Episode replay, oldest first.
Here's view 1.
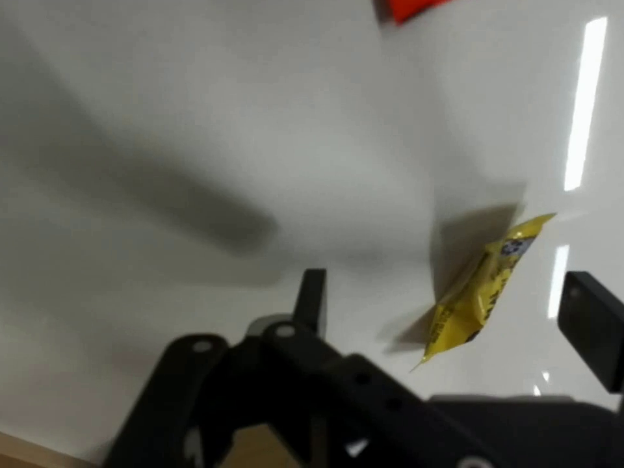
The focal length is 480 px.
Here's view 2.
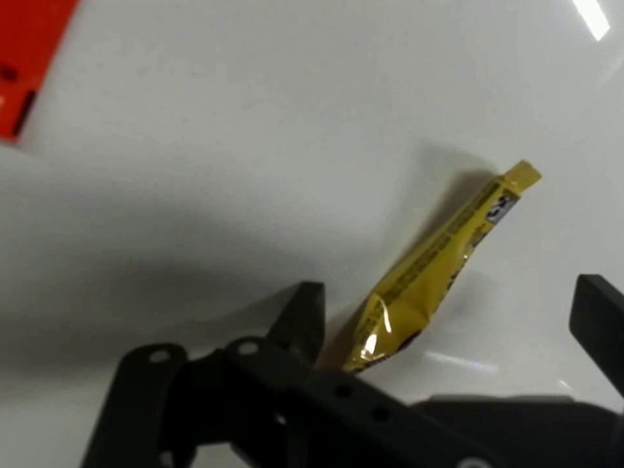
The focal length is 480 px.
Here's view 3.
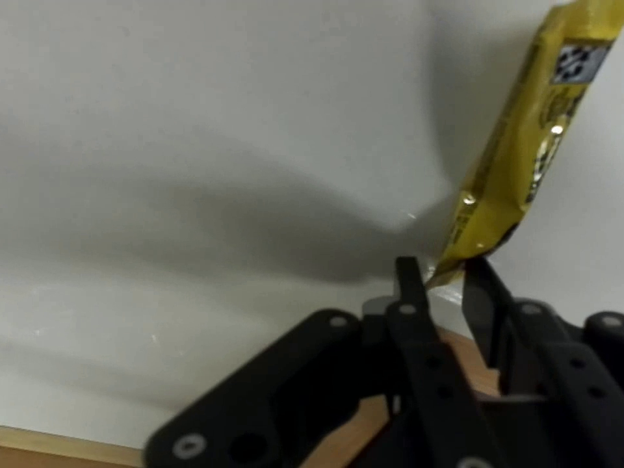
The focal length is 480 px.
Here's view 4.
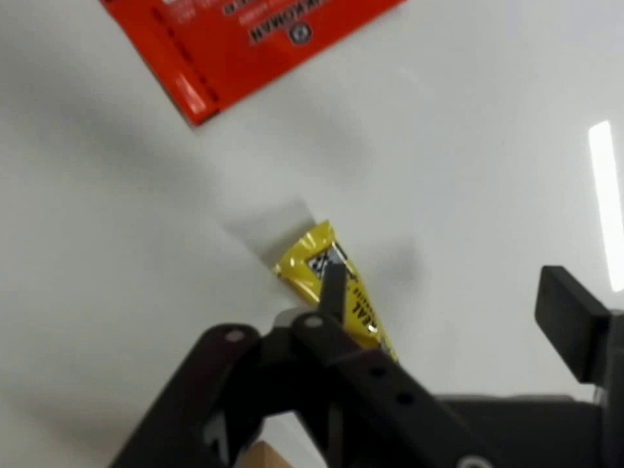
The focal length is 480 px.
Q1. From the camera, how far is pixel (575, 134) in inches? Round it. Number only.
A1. 8

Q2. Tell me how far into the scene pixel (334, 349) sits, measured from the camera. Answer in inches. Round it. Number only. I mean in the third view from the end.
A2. 7

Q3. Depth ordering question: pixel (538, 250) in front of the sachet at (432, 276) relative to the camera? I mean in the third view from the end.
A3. No.

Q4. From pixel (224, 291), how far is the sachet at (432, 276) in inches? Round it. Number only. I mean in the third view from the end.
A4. 3

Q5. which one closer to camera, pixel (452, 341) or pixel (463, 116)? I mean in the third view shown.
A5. pixel (463, 116)

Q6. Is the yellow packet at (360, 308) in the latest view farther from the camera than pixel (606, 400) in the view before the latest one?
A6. Yes.

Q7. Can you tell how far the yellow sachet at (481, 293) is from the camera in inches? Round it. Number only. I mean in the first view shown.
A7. 7

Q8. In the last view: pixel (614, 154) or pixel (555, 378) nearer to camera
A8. pixel (614, 154)

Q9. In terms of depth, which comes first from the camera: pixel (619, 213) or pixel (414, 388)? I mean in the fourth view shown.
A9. pixel (414, 388)

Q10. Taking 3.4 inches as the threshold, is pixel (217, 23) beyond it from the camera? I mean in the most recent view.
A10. Yes.

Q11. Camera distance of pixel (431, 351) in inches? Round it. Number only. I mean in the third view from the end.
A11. 8

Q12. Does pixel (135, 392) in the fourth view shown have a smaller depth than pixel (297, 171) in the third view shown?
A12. No.

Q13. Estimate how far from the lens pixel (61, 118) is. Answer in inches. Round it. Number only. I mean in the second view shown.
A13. 4

